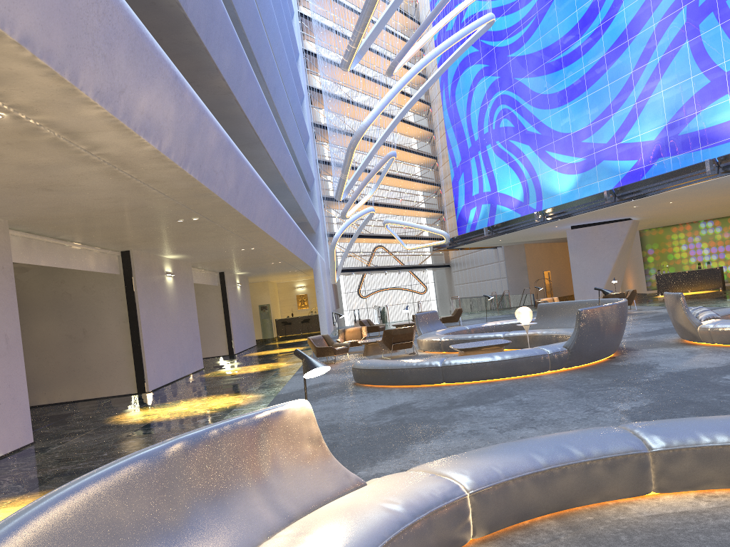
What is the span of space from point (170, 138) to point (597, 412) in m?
5.68

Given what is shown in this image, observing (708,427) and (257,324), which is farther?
(257,324)

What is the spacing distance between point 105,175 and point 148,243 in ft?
22.7

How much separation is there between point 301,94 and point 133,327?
25.7 m

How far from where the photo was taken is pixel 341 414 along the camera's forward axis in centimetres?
885

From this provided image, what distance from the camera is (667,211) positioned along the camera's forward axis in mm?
30083

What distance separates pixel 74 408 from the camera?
44.9ft

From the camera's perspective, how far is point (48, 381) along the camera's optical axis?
593 inches

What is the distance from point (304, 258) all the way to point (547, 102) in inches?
574

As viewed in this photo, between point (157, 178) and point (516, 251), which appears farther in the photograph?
point (516, 251)

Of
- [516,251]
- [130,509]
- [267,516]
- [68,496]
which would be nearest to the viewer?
[68,496]

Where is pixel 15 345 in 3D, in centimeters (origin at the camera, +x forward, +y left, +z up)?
(950, 526, -76)

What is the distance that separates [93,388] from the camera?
1508 cm

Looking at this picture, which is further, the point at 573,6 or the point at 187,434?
the point at 573,6

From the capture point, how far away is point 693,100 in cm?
2266

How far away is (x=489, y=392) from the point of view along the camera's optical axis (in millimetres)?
9178

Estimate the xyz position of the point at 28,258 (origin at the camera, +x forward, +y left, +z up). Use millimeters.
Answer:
(10892, 5806, 636)

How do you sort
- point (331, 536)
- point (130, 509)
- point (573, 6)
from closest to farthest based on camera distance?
point (130, 509)
point (331, 536)
point (573, 6)

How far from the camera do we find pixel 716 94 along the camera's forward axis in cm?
2172

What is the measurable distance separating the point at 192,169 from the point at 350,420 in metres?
3.89

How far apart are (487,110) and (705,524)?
34.7 meters

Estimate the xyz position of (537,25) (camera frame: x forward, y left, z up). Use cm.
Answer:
(3072, -841, 1310)

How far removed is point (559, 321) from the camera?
14207 millimetres
